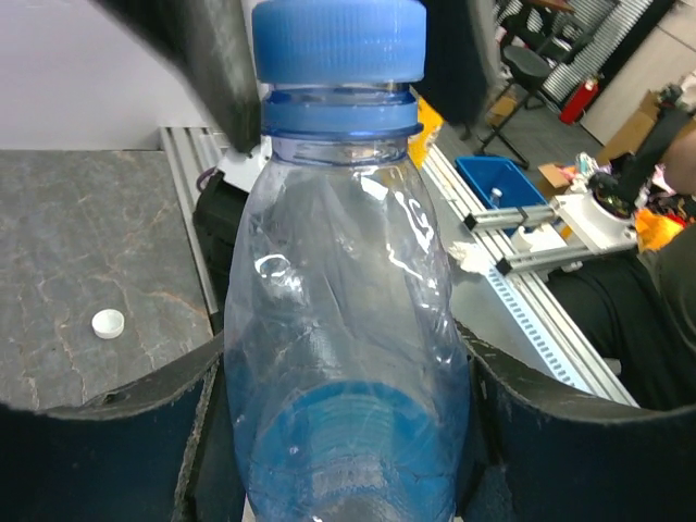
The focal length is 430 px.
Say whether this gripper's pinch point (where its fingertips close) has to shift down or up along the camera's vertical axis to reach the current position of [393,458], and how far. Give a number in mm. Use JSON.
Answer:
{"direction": "down", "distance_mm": 22}

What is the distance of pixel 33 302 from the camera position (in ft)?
1.53

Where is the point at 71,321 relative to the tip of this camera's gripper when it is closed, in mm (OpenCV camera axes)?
(-313, 47, 319)

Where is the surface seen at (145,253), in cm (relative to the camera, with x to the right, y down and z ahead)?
(-27.4, -1.1, 55.5)

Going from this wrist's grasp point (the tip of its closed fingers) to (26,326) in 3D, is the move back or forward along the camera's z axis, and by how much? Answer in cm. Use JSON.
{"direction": "forward", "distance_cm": 29.9}

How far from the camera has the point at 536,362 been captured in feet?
2.21

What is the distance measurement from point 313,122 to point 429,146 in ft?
2.39

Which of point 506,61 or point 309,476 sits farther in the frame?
point 506,61

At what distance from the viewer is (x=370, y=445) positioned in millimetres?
87

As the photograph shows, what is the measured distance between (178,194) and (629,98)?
3.87 meters

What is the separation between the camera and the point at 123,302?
1.649 ft

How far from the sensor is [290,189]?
0.09 m

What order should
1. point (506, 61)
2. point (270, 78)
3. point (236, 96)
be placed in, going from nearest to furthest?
point (236, 96)
point (270, 78)
point (506, 61)

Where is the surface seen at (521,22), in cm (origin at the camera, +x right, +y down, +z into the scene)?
(127.2, -182.9, 320.9)

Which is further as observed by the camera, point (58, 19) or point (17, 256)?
point (58, 19)

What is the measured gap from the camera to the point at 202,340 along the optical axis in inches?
19.86

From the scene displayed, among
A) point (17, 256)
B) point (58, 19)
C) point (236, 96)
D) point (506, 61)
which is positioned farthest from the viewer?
point (506, 61)

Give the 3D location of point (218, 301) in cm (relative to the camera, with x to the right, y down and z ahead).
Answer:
(-17.4, 5.0, 54.3)

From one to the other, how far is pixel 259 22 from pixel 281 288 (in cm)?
5.1

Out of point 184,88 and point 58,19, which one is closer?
point 58,19

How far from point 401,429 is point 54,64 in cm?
71.9

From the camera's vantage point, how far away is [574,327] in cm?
74.4

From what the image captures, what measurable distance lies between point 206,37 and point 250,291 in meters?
0.05

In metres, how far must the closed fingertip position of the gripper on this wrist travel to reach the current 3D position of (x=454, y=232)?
0.68

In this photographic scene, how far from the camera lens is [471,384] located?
83 millimetres

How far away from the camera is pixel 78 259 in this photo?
1.702 ft
